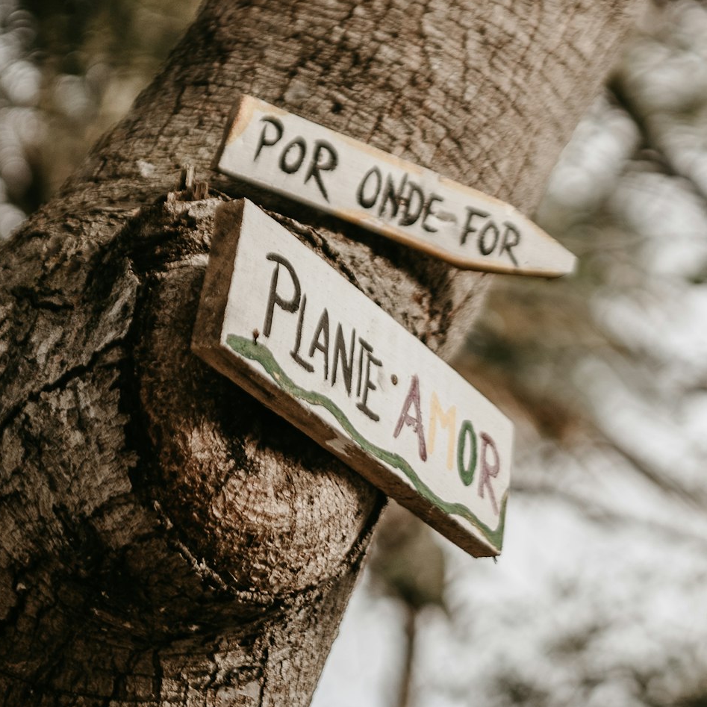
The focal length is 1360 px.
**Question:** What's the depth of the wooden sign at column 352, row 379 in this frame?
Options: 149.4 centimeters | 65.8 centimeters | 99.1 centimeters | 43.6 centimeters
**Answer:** 99.1 centimeters

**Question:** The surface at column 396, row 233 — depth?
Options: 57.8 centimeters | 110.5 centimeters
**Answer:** 110.5 centimeters

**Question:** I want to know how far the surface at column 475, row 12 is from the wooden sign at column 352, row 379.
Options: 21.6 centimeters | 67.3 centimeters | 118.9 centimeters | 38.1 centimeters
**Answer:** 38.1 centimeters

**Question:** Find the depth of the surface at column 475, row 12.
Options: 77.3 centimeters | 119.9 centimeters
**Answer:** 119.9 centimeters

